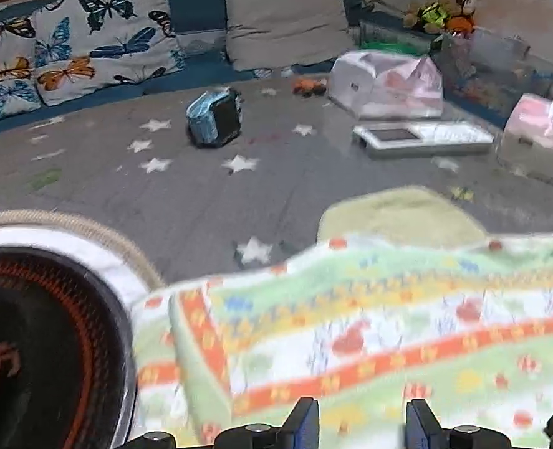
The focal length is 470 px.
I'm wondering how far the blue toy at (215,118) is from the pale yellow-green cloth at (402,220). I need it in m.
About 0.195 m.
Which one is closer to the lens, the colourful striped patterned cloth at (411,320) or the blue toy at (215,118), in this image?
The colourful striped patterned cloth.
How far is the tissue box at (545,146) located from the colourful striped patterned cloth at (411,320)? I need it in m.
About 0.317 m.
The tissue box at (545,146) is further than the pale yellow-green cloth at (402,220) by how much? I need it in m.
About 0.115 m.
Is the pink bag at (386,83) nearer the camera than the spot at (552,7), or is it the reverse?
The pink bag at (386,83).
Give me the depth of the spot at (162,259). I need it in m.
About 0.278 m.
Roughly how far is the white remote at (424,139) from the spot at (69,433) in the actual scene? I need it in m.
About 0.389 m.
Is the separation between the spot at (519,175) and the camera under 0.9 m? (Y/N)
Y.
